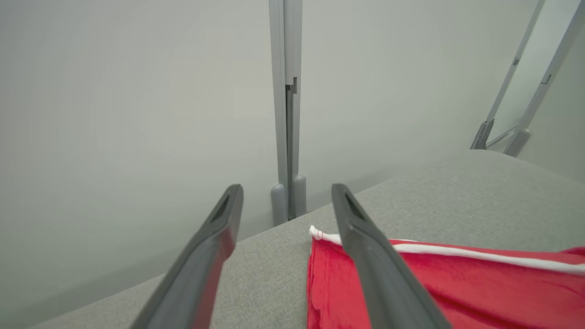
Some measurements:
Depth to point (419, 215), please. Measure in millimeters. Digits only.
337
Compute the depth of point (233, 79) in camera coordinates. Measure in millimeters. Digits only.
411
I'm wondering how far point (60, 128) is from point (389, 43). Measure in millimeters. Digits only.
678
